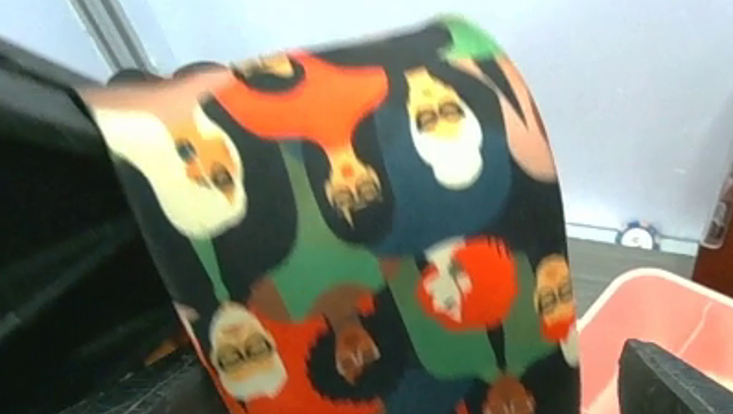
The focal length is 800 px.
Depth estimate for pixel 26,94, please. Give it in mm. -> Around 111mm.
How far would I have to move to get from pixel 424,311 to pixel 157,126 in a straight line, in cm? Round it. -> I get 5cm.
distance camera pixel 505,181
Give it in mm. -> Pixel 505,181 sits about 131mm away.
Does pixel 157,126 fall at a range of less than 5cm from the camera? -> no
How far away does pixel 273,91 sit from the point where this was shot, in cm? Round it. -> 13cm or so.
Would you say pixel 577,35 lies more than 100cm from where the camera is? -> no
